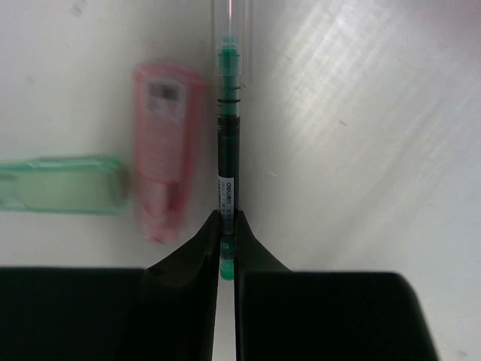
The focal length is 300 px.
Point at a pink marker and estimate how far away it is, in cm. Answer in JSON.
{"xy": [165, 150], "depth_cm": 12.7}
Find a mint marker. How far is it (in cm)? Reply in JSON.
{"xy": [60, 184], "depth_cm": 13.9}
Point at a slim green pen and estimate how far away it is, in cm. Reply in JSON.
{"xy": [228, 143], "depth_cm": 12.3}
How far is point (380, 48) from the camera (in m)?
0.12
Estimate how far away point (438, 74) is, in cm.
12.0
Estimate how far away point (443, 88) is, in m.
0.12
